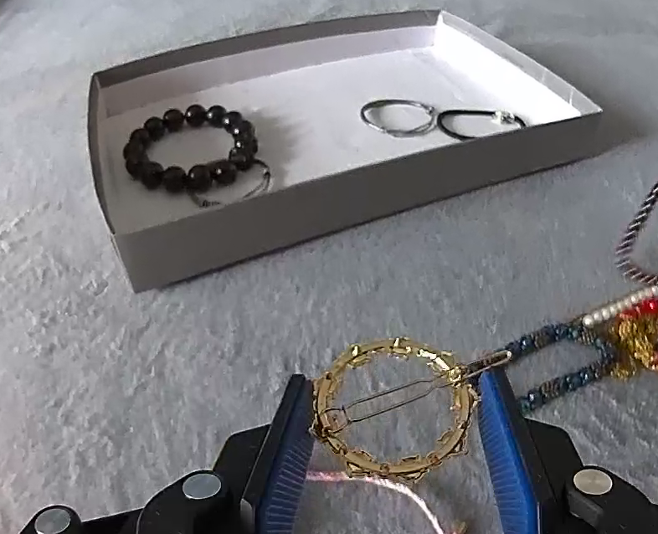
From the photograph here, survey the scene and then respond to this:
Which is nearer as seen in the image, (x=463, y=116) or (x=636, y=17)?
(x=463, y=116)

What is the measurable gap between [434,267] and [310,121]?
14.2 centimetres

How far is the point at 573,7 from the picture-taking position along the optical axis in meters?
0.569

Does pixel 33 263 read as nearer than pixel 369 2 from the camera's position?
Yes

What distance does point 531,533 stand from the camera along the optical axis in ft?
0.221

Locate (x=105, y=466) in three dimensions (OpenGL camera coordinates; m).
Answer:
(-0.084, -0.073, -0.168)

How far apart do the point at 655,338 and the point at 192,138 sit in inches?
11.15

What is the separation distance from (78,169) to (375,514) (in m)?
0.260

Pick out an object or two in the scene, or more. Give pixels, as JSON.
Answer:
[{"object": "gold hoop", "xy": [396, 408]}, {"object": "dark bead strand", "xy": [647, 227]}]

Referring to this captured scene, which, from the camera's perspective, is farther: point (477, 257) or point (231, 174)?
point (231, 174)

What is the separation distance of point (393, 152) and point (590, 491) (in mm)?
253

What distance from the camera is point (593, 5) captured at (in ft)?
1.936

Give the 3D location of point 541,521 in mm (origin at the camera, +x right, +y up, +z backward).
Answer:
(31, -40, -68)

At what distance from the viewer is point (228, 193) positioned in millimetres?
271

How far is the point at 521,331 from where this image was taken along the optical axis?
21.2 centimetres

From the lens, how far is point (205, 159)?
295 millimetres

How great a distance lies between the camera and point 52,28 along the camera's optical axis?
47.9 cm

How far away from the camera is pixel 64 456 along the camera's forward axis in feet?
0.556
